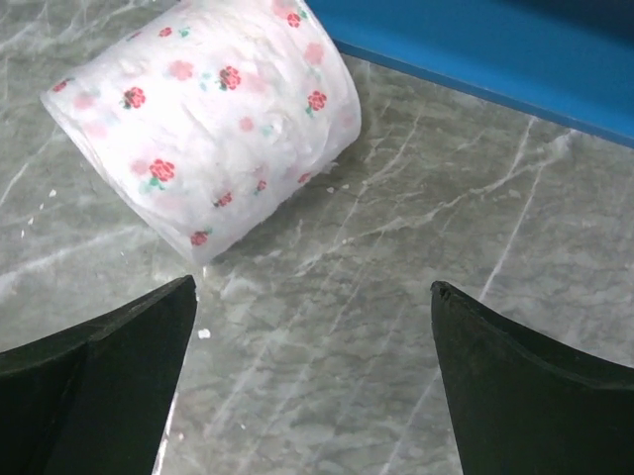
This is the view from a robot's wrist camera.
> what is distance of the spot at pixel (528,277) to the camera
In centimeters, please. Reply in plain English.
Relative to the camera, the spot at pixel (528,277) sits at a depth of 29.4cm.
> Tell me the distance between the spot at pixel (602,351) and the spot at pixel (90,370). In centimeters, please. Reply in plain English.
The spot at pixel (90,370) lies at a distance from the spot at pixel (602,351) of about 32.4cm.
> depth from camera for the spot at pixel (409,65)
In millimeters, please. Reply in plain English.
The distance from the camera to the spot at pixel (409,65) is 298mm.
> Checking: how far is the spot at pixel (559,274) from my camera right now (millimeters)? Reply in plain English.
The camera is separated from the spot at pixel (559,274) by 297mm.
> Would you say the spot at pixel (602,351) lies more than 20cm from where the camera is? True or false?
True.
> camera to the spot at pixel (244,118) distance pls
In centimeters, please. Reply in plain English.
From where the picture was taken, the spot at pixel (244,118) is about 18.5cm away.
